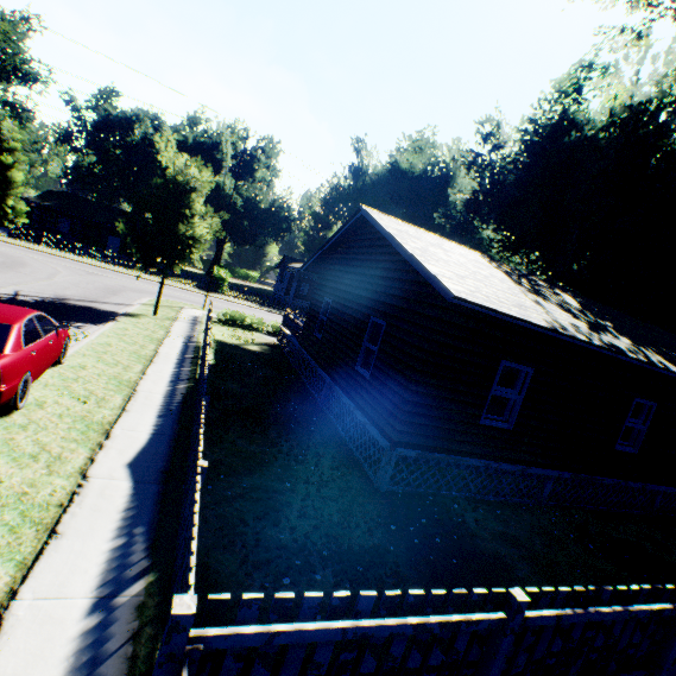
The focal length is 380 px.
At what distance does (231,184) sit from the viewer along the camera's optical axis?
50.1 m

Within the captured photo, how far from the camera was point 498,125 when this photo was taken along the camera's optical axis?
34280 mm

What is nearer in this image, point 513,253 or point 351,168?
point 513,253

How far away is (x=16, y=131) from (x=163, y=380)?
34784 millimetres

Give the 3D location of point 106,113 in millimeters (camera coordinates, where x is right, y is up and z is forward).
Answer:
(-35561, 34677, 60436)

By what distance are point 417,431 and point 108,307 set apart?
16.8 meters

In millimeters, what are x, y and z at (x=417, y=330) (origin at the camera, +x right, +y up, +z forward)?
(1795, 159, 8386)

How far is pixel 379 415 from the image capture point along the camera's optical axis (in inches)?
358

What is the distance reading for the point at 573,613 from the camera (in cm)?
403

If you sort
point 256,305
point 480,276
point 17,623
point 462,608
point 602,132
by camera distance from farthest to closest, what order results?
1. point 256,305
2. point 602,132
3. point 480,276
4. point 462,608
5. point 17,623

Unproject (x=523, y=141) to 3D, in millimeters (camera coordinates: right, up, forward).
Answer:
(14739, 15502, 29540)

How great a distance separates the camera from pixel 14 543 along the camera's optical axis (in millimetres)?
4540

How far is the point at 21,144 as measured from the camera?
32.5 m

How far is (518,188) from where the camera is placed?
29.0m

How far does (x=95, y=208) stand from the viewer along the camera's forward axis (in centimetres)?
4709

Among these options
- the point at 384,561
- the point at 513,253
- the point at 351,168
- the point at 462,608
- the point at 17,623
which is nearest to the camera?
the point at 17,623

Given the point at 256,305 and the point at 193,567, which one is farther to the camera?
the point at 256,305

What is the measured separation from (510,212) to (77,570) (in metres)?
32.1

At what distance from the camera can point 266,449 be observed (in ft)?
29.0

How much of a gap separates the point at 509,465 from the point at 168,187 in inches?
667

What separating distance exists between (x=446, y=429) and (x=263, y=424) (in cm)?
473

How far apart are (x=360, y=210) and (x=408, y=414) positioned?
7.09 metres

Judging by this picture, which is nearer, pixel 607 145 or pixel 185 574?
pixel 185 574
